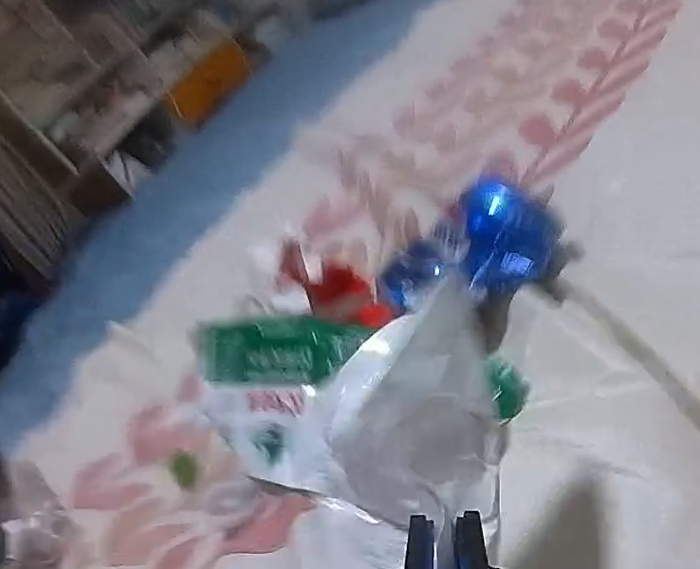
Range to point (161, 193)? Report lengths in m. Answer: 1.432 m
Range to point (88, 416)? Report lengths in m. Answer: 0.601 m
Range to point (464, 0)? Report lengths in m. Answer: 1.036 m
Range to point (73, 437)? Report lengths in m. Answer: 0.577 m
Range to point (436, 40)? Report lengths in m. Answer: 0.936 m
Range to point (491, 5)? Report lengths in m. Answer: 0.912 m
